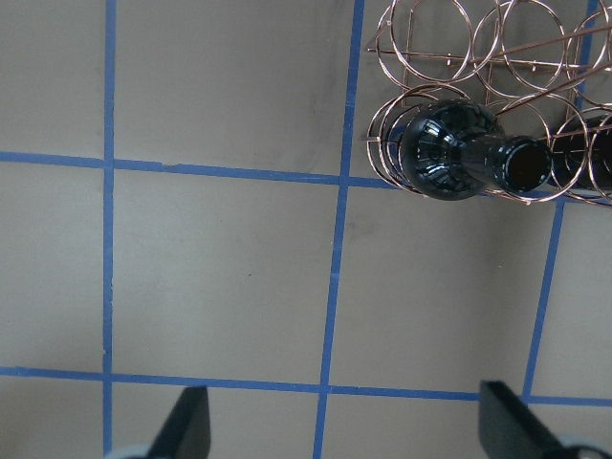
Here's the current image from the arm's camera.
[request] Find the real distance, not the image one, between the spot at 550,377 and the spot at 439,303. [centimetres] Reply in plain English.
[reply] Straight-line distance, the spot at 550,377 to the spot at 439,303: 16.5 centimeters.
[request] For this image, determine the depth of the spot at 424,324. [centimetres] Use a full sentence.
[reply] The spot at 424,324 is at a depth of 50.1 centimeters.
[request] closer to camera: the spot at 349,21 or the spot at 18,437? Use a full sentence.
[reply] Comparing the spot at 349,21 with the spot at 18,437, the nearer to the camera is the spot at 349,21.
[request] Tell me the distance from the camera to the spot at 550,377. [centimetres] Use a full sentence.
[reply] The camera is separated from the spot at 550,377 by 51.8 centimeters.
